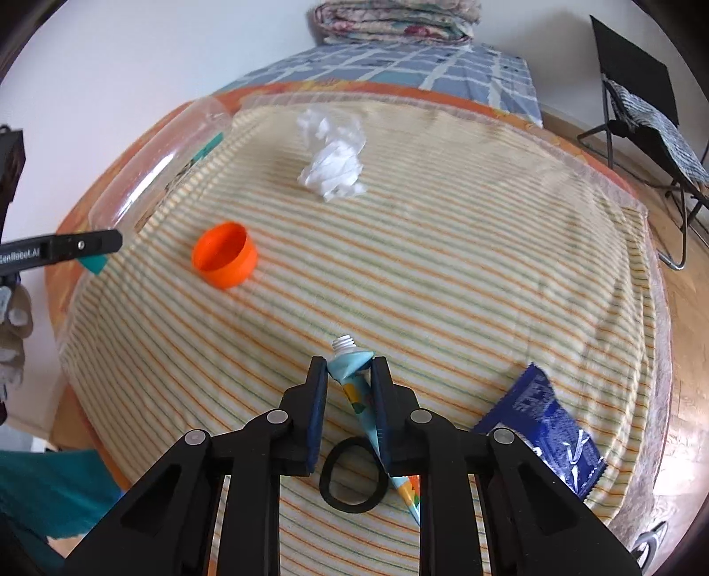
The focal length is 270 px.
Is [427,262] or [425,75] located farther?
[425,75]

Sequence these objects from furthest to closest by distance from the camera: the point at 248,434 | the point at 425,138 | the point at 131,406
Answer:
the point at 425,138 > the point at 131,406 > the point at 248,434

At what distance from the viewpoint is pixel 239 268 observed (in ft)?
0.565

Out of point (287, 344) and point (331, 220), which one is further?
point (331, 220)

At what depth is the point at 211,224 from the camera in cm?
21.5

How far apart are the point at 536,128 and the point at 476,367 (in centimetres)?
40.9

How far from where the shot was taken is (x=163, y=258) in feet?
0.676

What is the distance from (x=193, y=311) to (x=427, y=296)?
16.2 cm

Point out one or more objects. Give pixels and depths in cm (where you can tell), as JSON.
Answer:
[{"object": "black ring", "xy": [352, 474]}, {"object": "orange cap", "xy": [225, 255], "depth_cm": 19.0}]

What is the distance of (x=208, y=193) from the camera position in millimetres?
240

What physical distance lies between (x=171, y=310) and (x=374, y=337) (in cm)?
15.4

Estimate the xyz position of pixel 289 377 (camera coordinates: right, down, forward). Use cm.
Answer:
(-3.4, 4.7, 14.6)

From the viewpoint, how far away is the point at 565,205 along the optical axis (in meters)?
0.187

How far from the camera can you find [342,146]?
0.610 ft

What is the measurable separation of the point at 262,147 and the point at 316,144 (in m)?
0.109

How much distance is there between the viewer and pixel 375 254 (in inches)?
7.09

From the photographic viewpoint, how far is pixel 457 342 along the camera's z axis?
0.481 ft

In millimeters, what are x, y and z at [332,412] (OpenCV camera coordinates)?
(-9, 63, 135)
